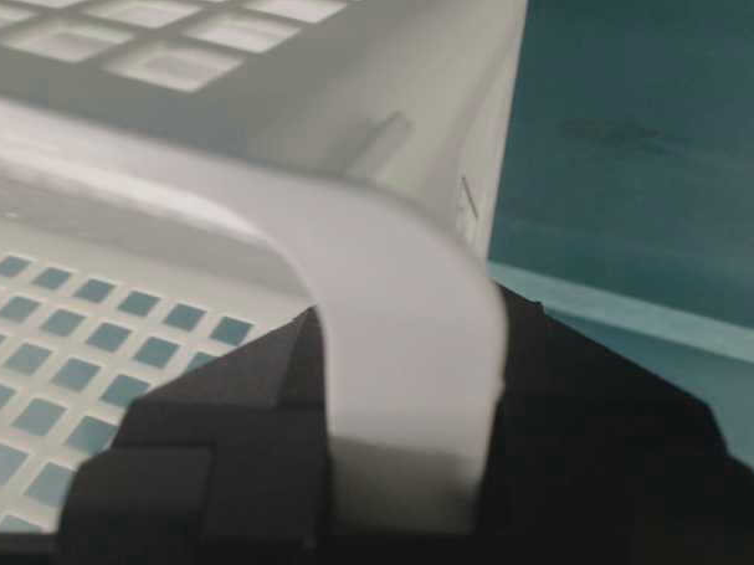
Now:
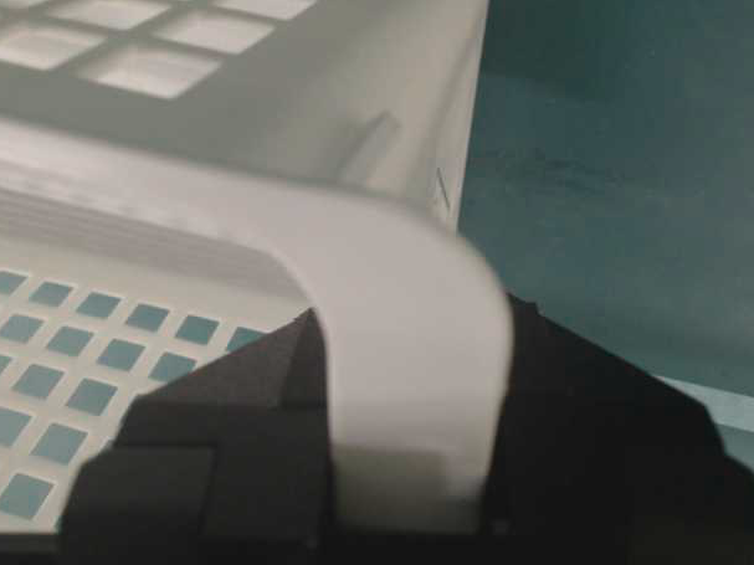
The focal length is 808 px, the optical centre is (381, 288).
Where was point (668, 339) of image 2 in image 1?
[739, 288]
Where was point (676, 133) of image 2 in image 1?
out of view
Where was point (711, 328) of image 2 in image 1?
out of view
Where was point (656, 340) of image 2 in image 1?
[728, 289]
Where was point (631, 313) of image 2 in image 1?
[707, 264]
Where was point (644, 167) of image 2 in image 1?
[727, 134]
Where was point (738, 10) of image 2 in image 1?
out of view
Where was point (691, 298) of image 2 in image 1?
out of view
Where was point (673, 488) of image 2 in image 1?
on the gripper
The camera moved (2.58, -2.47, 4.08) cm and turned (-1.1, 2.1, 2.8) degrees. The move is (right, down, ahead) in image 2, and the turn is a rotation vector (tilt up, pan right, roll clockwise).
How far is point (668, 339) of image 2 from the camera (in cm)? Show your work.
In image 1: (739, 288)
Lens distortion: small
Without the rotation = (739, 288) rotated by (1.1, -2.1, -2.8) degrees = (703, 256)
Disparity in y = 256 - 339 = -83 px
Pixels from centre = 256 - 288 = -32 px
Depth = (focal length * move down - pixels from centre * move ahead) / disparity = (808 * (-2.47) - (-32) * 4.08) / (-83) = (-1995.76 - (-130.56)) / (-83) = -1865.2 / (-83) = 22.5 cm
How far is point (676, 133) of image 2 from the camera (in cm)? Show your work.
In image 1: out of view, so can't triangulate
Depth by eye: about 19.5 cm
